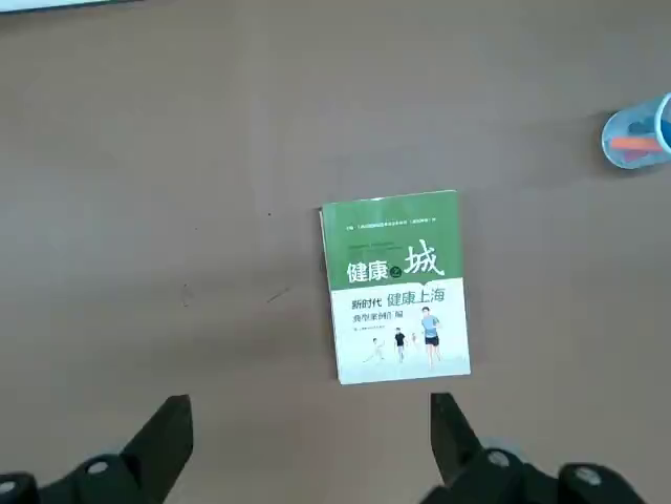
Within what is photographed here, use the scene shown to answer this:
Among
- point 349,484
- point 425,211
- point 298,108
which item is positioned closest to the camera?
point 425,211

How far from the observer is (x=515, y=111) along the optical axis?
1.815 ft

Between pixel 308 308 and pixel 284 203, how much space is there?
150mm

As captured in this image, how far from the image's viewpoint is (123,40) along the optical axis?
0.545m

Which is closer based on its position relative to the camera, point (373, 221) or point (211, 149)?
point (373, 221)

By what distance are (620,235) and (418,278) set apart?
30.0cm

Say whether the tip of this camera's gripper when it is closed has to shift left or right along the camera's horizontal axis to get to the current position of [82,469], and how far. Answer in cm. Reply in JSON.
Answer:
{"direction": "left", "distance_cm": 5.2}

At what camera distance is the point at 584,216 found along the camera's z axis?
0.563 meters

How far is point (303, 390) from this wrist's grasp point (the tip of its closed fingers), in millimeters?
447

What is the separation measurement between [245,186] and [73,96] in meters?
0.264

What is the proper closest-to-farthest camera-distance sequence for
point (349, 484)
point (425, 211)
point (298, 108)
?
point (425, 211)
point (298, 108)
point (349, 484)

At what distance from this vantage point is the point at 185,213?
56.2 cm

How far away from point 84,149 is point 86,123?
36 millimetres

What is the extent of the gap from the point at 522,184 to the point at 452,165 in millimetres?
102

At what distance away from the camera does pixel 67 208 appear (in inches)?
22.05

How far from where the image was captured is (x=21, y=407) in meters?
0.580

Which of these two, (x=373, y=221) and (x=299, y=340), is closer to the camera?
(x=373, y=221)

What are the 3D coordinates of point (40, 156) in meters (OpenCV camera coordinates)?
(-0.409, -0.133, 0.555)

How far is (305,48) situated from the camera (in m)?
0.546

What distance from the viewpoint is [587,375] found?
22.77 inches

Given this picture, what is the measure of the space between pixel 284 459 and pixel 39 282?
42.9 centimetres

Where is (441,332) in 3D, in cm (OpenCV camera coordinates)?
(13.8, 10.3, 53.3)

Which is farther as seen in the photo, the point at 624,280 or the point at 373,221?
the point at 624,280

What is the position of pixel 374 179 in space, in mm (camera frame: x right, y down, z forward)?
(52, -103, 558)

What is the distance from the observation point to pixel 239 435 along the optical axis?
0.583 m

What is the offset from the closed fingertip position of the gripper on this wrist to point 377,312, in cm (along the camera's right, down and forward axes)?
(6.2, 2.2, 37.5)

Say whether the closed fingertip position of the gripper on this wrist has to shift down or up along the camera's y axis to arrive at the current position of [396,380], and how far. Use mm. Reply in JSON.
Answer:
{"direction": "down", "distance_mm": 126}
